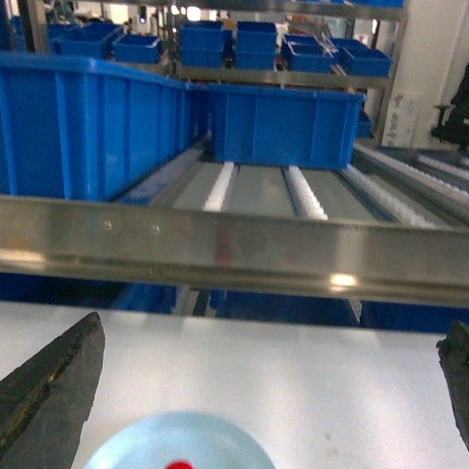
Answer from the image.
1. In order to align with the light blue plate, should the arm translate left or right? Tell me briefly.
The light blue plate? left.
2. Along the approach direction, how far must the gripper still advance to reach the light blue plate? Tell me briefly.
About 0.167 m, forward only.
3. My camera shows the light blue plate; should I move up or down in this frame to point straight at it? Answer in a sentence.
Move down in the image.
